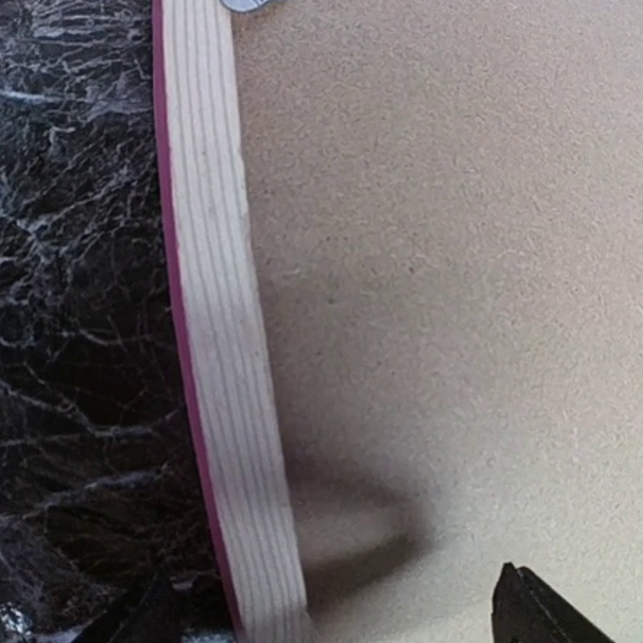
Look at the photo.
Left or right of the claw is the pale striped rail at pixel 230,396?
Left, no doubt.
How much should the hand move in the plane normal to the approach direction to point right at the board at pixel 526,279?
Jog 5.2 centimeters to the right and 5.0 centimeters up.
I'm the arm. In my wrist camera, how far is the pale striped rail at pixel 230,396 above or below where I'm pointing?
Nudge it 3.5 centimeters up.
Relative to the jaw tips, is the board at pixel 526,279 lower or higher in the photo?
In the photo, the board at pixel 526,279 appears higher than the jaw tips.
